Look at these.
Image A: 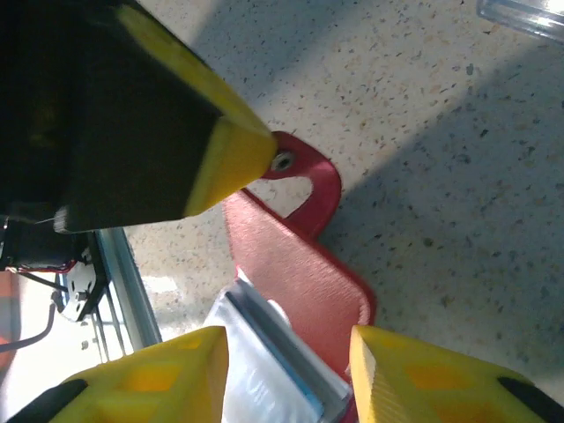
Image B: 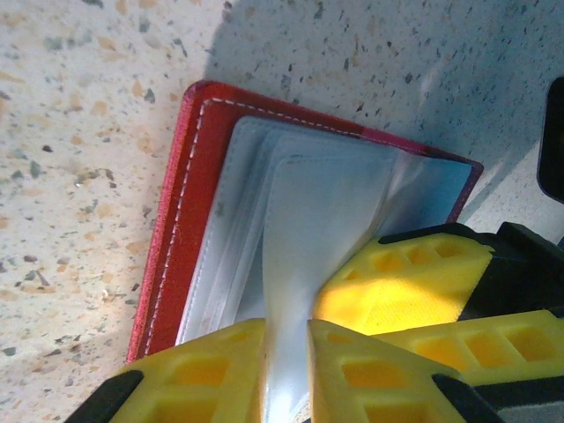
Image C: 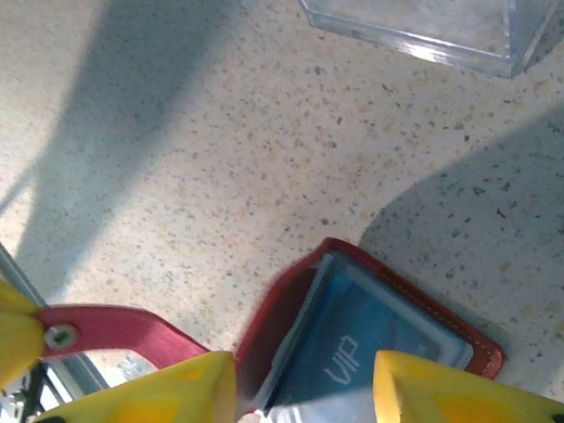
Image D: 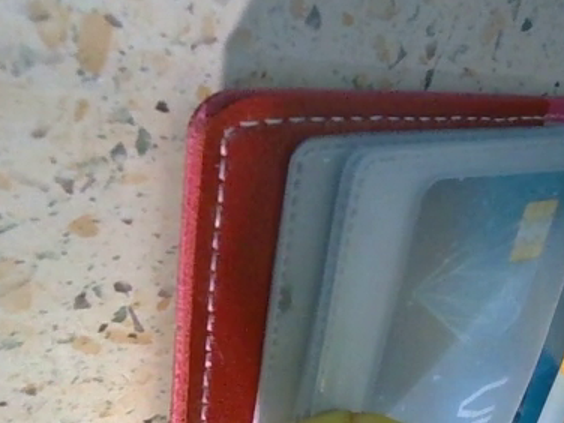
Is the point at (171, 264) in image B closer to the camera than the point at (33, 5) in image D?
No

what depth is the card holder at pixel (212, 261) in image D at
2.8 inches

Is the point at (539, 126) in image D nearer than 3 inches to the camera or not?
No

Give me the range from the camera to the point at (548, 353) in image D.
4.7 inches

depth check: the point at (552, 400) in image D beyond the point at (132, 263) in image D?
Yes

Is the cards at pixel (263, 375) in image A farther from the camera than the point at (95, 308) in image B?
Yes

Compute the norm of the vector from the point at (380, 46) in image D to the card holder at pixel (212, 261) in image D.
1.4 inches

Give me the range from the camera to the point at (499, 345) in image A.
4.7 inches

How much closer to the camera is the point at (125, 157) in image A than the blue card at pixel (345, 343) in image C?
3.4 inches

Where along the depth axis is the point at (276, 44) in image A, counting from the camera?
9.2 inches

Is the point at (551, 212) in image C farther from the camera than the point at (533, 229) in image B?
No

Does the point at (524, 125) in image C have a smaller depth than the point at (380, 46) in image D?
No

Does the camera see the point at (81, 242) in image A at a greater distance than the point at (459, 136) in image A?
Yes

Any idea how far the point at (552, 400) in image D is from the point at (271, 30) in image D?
4.4 inches

